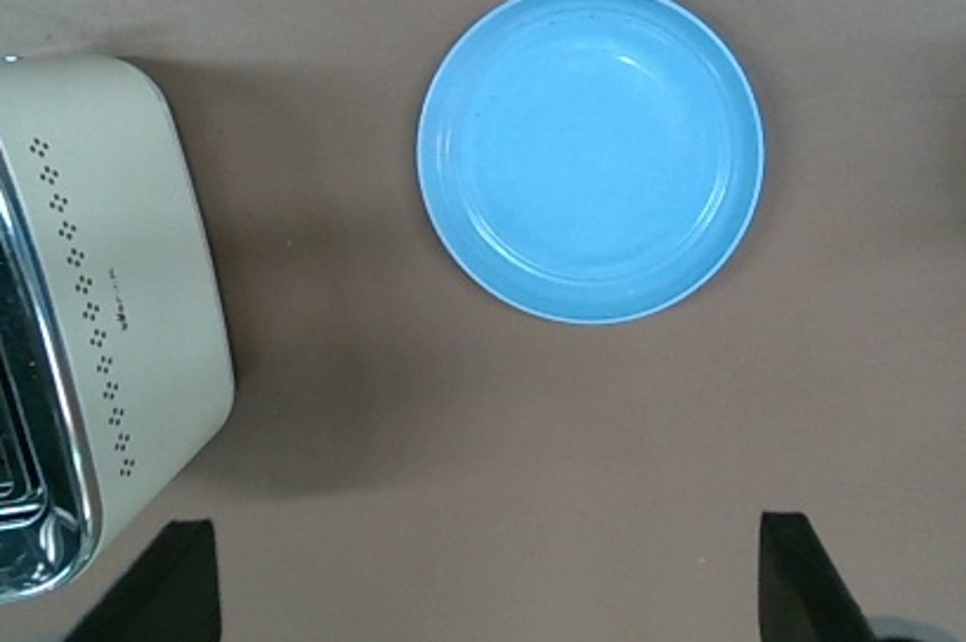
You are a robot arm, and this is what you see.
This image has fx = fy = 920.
Is the toaster @ (3, 208) inside the sphere of radius 70 cm centered on the gripper fingertips? (Y/N)
Answer:
Y
Tell me whether the blue plate @ (589, 154) is left or right of the toaster @ (3, 208) in the image.
Answer:
Right
Would advancing the gripper 27 cm along its pointing direction carry the fingertips beyond the point level with the blue plate @ (589, 154)? (Y/N)
Answer:
N
